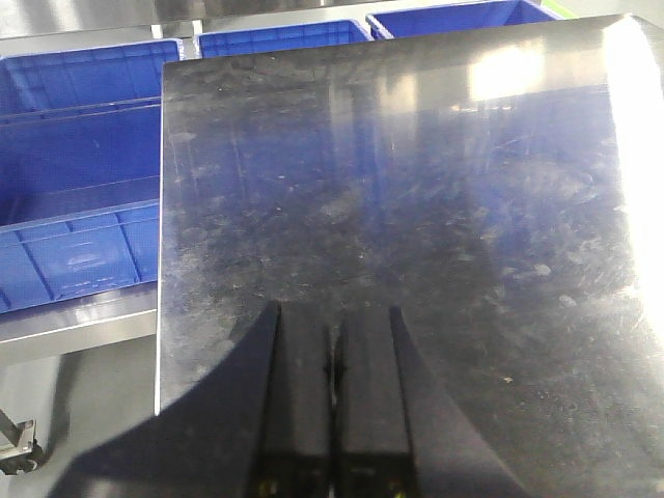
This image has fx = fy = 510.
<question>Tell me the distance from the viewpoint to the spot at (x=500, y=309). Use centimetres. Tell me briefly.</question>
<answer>29.9 cm, roughly.</answer>
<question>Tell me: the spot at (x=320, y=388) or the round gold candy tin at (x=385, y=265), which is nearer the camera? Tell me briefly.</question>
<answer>No round gold candy tin in view, so I can't say.</answer>
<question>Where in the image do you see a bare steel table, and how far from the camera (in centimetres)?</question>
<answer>(x=415, y=208), 37.2 cm</answer>
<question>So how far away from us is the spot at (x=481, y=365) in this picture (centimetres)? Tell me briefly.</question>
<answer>Somewhere near 27.0 cm.</answer>
